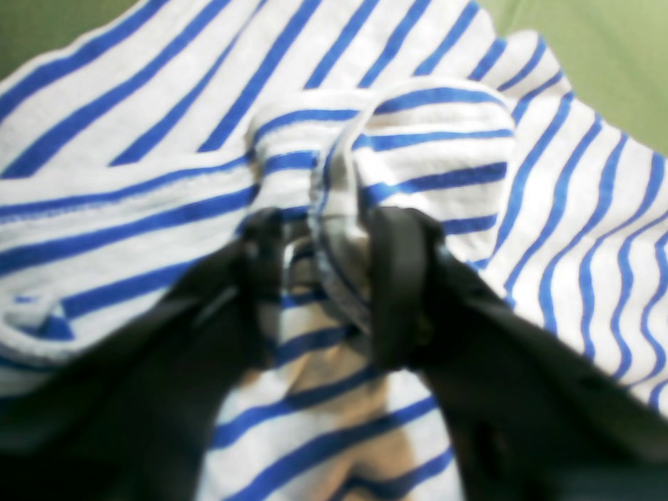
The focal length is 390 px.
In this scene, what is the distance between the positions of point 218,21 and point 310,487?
17.2cm

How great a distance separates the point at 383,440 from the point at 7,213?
0.131 m

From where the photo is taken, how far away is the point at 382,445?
0.420 ft

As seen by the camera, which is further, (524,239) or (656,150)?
(656,150)

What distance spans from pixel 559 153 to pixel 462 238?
0.088 meters

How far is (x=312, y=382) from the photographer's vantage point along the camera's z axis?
0.414ft

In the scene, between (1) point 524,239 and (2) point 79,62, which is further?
(1) point 524,239

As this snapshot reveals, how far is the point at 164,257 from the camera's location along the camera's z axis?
0.122 m

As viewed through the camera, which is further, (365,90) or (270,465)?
(365,90)

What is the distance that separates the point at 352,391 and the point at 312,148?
82mm

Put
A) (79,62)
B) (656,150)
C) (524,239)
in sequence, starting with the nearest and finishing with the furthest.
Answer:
(79,62), (524,239), (656,150)

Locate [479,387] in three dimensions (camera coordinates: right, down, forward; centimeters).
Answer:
(2.8, 2.7, 7.5)

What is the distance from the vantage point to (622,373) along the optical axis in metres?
0.164

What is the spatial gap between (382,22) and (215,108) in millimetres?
87

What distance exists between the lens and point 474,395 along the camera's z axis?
3.03 inches

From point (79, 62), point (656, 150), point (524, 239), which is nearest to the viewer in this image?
point (79, 62)

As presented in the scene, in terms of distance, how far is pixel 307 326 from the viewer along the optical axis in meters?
0.125

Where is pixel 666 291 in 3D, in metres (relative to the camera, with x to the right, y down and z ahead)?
(0.160, 0.020, 0.185)

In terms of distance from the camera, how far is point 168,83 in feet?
0.461

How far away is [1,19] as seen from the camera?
5.12 inches

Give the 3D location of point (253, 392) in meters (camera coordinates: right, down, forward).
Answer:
(-0.025, 0.043, 0.118)

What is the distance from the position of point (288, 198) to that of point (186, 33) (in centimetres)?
8.1

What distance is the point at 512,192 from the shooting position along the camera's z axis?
6.72 inches
